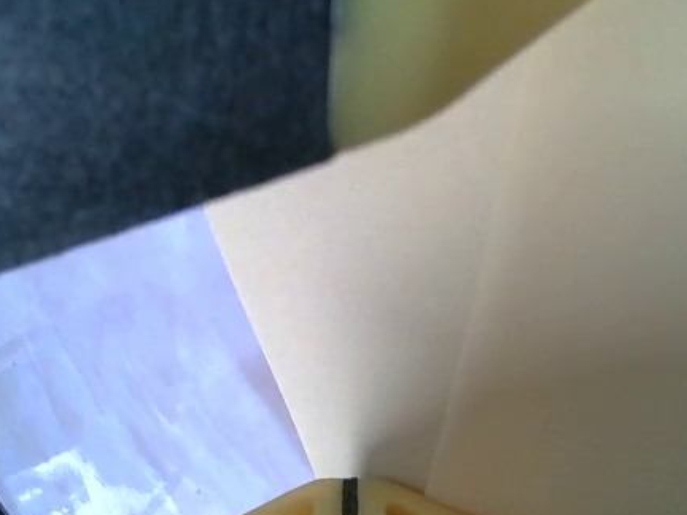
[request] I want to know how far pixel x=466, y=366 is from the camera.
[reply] Its depth is about 7.5 cm.
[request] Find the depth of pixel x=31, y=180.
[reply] 3.1 cm from the camera.
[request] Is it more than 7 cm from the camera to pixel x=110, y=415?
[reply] Yes
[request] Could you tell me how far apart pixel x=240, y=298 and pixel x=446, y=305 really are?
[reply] Around 4.2 cm.
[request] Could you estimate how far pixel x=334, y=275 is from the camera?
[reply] I'd say 8.7 cm.
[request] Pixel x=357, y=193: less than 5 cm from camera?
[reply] No
